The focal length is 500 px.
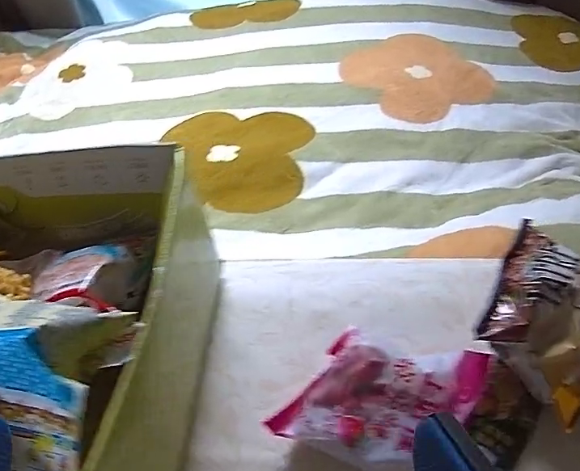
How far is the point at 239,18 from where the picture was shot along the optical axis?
1.059 m

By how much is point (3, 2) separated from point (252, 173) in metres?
1.202

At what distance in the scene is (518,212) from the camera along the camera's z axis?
0.598m

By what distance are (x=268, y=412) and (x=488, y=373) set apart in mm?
147

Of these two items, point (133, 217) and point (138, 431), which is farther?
point (133, 217)

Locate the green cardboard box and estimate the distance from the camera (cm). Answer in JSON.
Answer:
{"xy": [142, 453], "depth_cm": 22.0}

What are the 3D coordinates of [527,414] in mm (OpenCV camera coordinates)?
(160, 111, 285)

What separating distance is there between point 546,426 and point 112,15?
62.44 inches

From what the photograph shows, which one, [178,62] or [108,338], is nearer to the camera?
[108,338]

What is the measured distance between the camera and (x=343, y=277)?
38.0 cm

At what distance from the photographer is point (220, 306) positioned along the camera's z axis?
1.211 ft

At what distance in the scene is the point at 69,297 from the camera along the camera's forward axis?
0.278 m

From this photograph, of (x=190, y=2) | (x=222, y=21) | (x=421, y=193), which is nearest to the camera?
(x=421, y=193)

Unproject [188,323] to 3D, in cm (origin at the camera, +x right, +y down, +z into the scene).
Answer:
(-6.0, 5.3, 29.0)

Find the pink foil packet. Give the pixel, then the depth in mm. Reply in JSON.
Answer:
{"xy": [378, 398], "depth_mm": 287}

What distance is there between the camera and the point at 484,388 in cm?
29.1

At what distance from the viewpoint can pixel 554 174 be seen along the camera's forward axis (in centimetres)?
67.6

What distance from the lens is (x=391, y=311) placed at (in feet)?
1.172

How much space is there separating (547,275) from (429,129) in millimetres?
534
